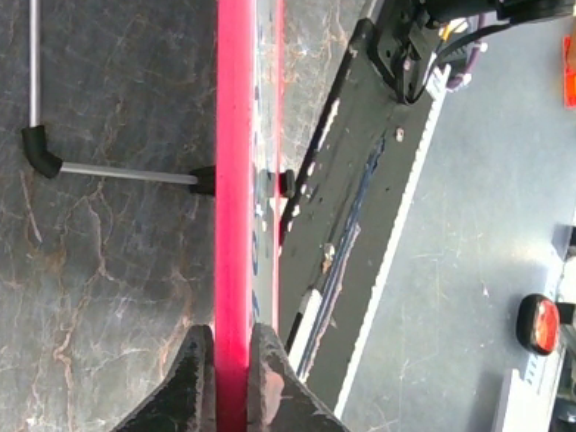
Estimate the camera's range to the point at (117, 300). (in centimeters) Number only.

33.0

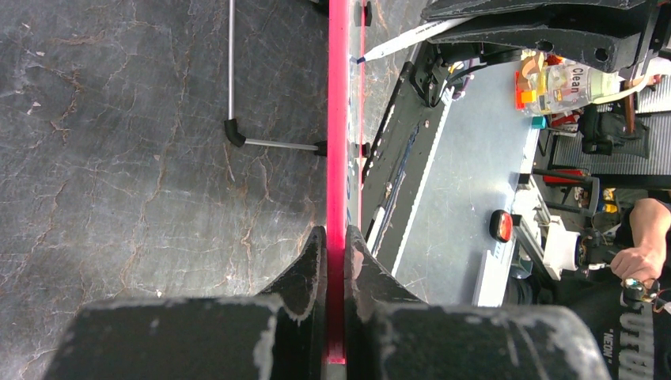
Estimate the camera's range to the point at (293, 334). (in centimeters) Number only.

4.6

